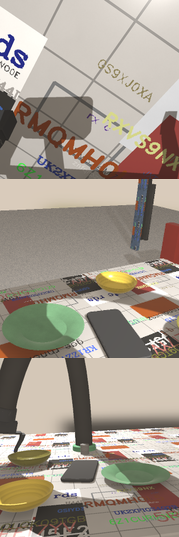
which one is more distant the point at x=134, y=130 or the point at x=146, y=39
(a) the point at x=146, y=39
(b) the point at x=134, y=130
b
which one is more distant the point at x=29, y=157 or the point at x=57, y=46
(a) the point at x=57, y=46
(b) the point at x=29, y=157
b
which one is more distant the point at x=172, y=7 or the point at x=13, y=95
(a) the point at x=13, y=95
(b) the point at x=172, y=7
a
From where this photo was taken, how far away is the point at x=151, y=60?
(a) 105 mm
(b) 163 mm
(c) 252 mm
a
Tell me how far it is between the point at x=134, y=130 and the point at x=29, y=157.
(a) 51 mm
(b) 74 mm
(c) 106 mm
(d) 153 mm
c
